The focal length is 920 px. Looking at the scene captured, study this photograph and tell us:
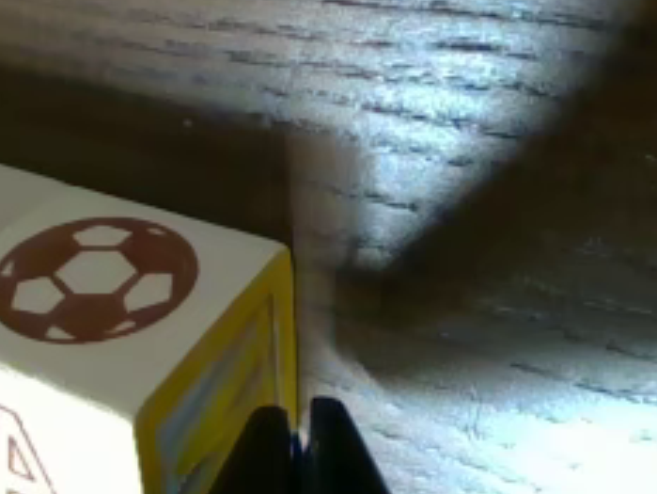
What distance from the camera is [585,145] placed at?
7.8cm

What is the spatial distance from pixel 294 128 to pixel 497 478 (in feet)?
0.145

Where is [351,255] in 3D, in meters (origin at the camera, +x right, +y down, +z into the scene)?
(0.002, 0.001, 0.096)

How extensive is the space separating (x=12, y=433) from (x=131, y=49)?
40 mm

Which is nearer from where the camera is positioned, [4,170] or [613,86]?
[613,86]

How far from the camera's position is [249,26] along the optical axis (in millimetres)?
87

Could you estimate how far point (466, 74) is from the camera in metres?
0.080

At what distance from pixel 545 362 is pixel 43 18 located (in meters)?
0.064

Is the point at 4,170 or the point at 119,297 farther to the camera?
the point at 4,170

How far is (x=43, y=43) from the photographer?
10.0 centimetres

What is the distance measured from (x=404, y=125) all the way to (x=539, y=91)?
0.013 metres

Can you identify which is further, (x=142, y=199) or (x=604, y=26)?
(x=142, y=199)

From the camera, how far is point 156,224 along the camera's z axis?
102 mm

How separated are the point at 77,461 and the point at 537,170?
4.9cm

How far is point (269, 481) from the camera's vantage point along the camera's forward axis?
7.9cm

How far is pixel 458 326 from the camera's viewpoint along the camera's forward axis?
0.095 m

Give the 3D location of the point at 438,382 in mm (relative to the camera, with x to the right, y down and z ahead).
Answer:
(12, 14, 100)

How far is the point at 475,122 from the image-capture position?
8.2 cm

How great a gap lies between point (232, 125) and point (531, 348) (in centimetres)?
3.7

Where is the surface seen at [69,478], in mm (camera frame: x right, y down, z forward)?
(-25, 22, 88)

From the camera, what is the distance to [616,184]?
0.259 ft
